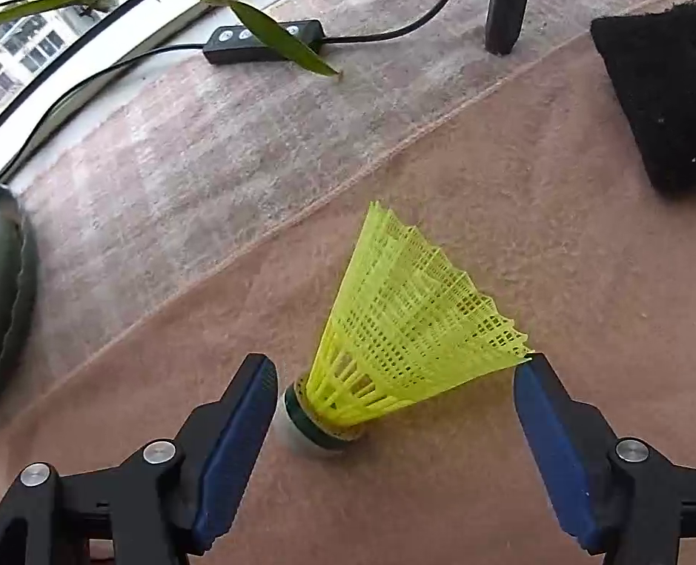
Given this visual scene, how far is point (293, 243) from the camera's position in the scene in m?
0.176

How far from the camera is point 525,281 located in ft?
0.482

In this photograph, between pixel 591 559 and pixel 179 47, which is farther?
pixel 179 47

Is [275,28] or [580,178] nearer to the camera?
[580,178]

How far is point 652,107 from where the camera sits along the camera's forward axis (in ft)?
0.414

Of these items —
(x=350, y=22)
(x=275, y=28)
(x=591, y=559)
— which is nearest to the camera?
(x=591, y=559)

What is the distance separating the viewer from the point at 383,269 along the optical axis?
0.120 meters

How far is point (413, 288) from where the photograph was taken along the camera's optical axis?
118mm

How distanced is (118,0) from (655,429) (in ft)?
1.234

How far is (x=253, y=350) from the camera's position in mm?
167

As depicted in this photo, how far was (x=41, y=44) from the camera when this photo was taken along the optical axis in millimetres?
233

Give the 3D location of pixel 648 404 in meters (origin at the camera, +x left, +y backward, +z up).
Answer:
(-0.097, -0.122, -0.043)

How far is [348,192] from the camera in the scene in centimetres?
17.6

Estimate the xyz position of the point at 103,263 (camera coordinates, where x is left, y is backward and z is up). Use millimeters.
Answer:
(124, -207, 7)

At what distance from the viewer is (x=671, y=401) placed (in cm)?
12.0

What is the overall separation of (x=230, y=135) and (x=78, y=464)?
17.5cm

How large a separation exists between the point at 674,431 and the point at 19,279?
1.004 feet

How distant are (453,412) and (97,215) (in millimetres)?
202

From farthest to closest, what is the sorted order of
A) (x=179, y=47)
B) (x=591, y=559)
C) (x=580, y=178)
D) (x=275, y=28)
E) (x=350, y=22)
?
(x=179, y=47), (x=350, y=22), (x=275, y=28), (x=580, y=178), (x=591, y=559)

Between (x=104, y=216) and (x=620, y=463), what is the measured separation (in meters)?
0.242

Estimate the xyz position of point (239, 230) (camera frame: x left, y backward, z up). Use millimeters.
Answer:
(46, -187, 21)

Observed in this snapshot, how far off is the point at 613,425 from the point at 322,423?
0.093 meters
